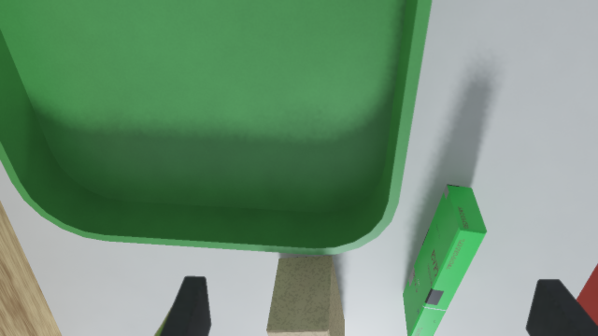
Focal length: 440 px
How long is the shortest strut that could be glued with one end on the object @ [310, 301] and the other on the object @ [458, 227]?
Roughly 0.04 metres
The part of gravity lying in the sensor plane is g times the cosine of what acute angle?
Roughly 53°
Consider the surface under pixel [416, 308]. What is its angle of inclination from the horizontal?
Roughly 89°
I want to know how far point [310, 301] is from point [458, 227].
Roughly 0.08 metres
